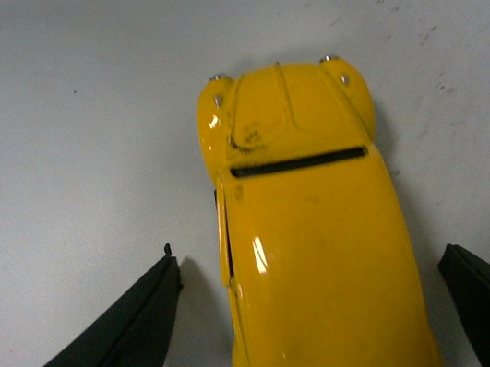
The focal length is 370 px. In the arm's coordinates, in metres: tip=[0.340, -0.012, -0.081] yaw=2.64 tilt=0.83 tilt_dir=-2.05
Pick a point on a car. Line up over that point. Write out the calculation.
Car: pixel (311, 248)
Spot straight below the gripper: (293, 261)
Offset right in the picture ≈ 0.002 m
Offset up in the picture ≈ 0.001 m
Picture right, in the arm's axes = (cos(yaw), sin(yaw)) = (cos(2.64), sin(2.64)) = (-0.877, 0.481)
Picture up, in the arm's axes = (-sin(yaw), cos(yaw)) = (-0.481, -0.877)
Move = offset right × picture right + offset up × picture up = 0.002 × (-0.877, 0.481) + 0.001 × (-0.481, -0.877) = (-0.002, 0.000) m
Goal = tip + move = (0.340, -0.012) + (-0.002, 0.000) = (0.338, -0.012) m
Distance to move = √((-0.002)² + 0.000²) = 0.002 m
Lined up before the move (within 0.02 m)? 0.002 < 0.02, so yes
